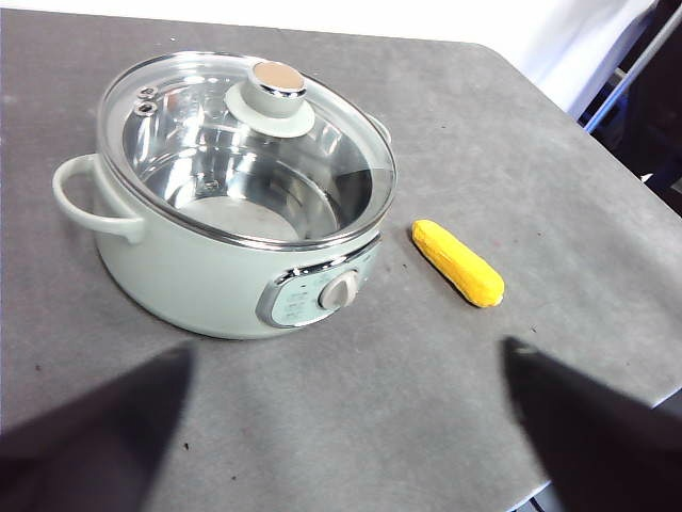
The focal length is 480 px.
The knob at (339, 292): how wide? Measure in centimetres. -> 3.4 centimetres
